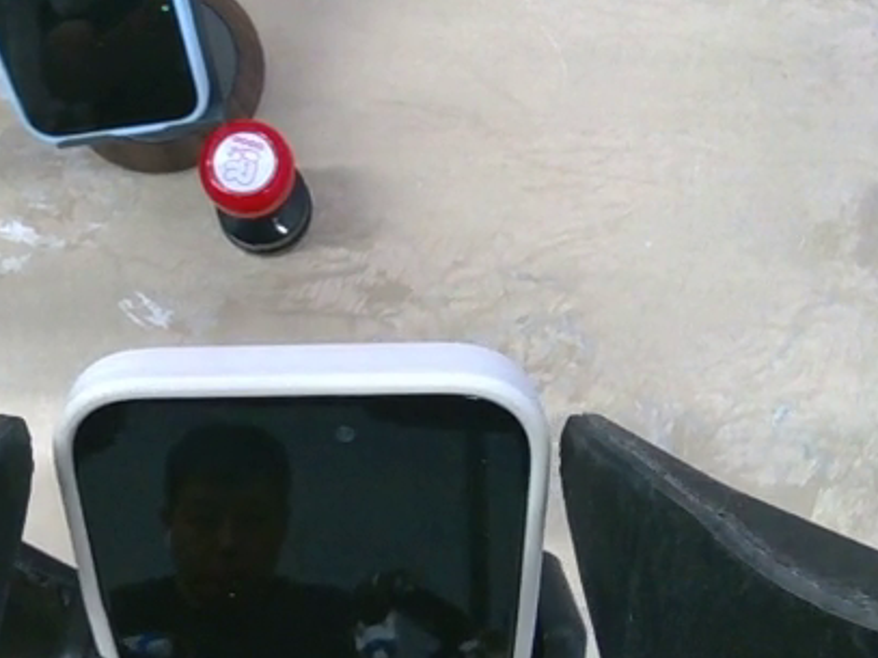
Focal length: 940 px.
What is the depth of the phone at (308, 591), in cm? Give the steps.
True size ≈ 7.5 cm
Endpoints: (85, 591), (536, 591)
Size in pixels = 536 - 85 = 451 px
Depth = focal length * true size / size in pixels = 940 * 7.5 / 451 = 15.6 cm
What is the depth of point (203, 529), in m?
0.150
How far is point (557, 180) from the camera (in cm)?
41.1
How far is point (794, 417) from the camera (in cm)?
39.1
